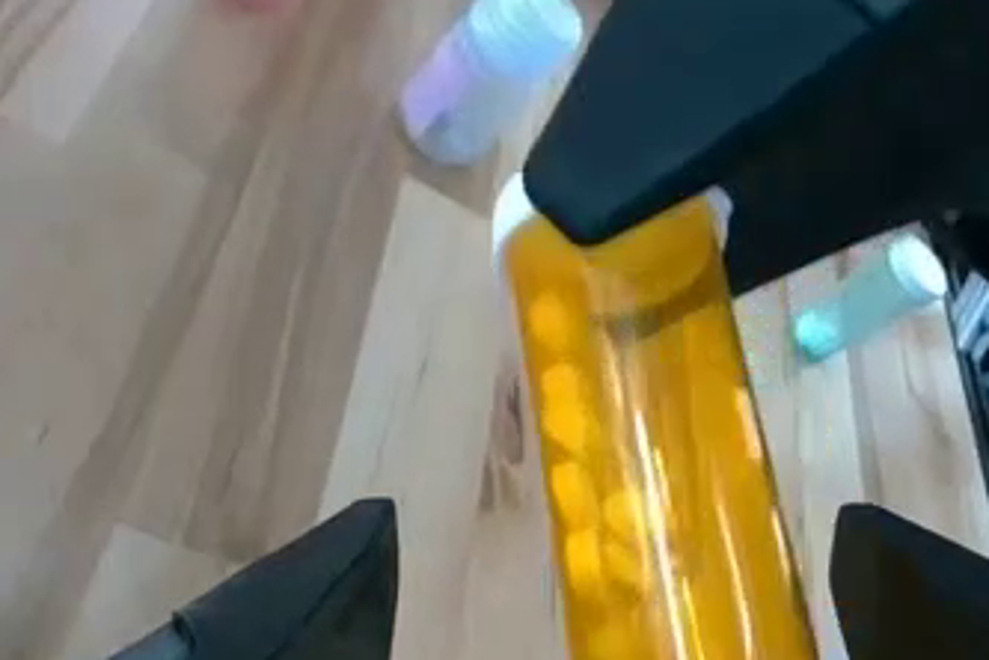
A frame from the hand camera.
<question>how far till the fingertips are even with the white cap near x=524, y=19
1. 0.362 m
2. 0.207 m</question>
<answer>2</answer>
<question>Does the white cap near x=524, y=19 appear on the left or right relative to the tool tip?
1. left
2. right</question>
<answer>1</answer>
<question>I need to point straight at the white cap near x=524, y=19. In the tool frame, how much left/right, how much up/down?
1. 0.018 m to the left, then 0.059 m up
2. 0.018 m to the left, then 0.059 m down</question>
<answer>1</answer>
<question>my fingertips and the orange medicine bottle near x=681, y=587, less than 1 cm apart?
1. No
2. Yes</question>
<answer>1</answer>
